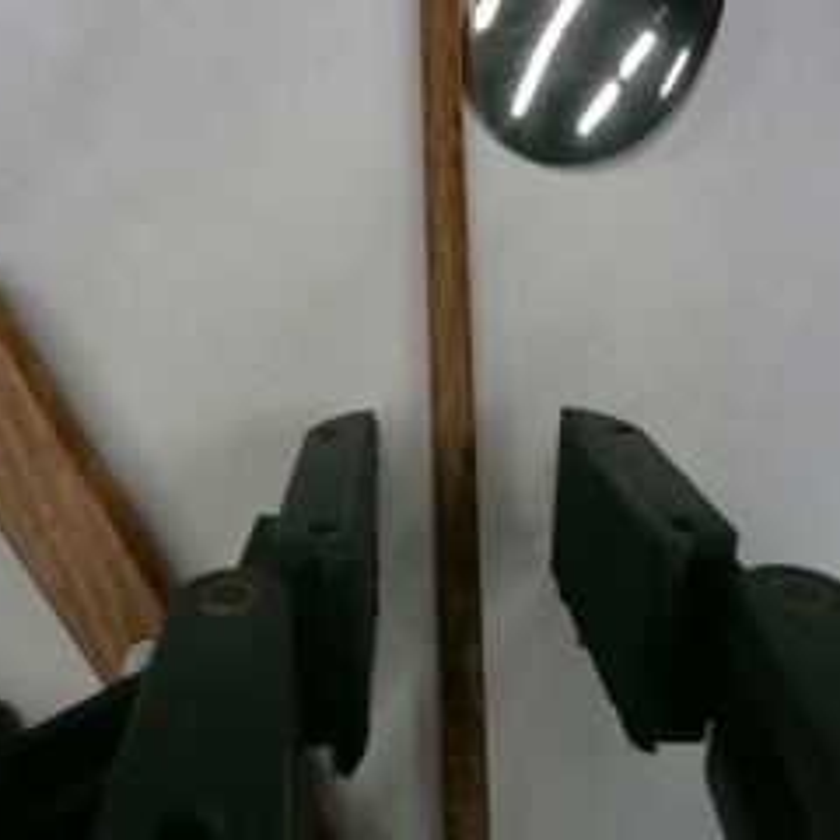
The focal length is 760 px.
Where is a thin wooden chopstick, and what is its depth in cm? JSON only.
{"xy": [449, 435], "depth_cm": 11.1}
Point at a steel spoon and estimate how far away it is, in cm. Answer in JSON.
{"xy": [593, 68], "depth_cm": 11.9}
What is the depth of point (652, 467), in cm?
8.2
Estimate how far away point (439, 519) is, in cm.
11.2
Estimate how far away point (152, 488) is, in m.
0.111
